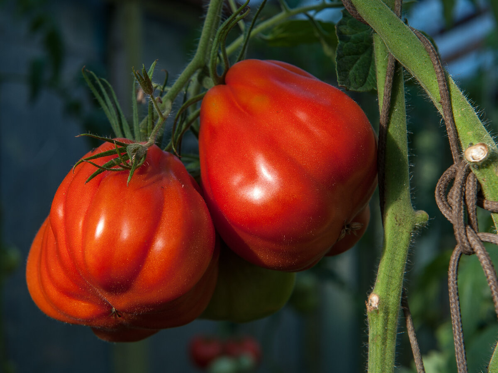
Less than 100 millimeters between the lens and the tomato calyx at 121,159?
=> no
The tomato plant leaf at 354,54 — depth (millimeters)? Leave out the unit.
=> 364
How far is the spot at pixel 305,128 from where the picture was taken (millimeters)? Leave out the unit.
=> 327
